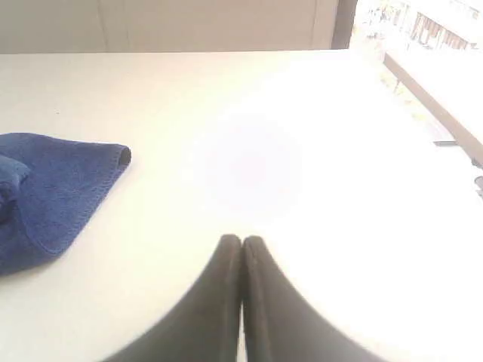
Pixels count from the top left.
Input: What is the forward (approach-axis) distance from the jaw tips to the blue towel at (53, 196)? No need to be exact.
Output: Around 22 centimetres to go.
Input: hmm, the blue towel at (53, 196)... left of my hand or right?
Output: Left, I think.
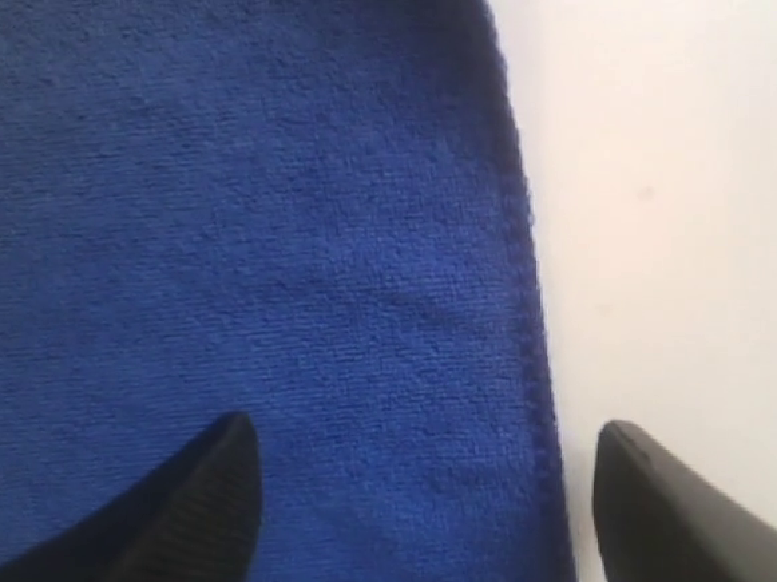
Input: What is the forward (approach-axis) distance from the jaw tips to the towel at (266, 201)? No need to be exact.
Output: Around 3 centimetres to go.
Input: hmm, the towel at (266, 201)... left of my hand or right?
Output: Left, I think.
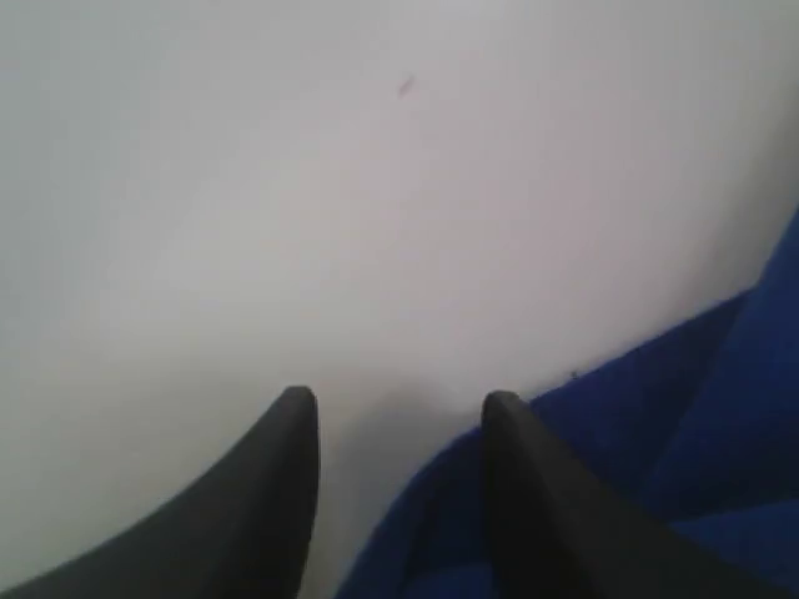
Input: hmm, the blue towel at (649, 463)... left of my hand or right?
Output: Right, I think.
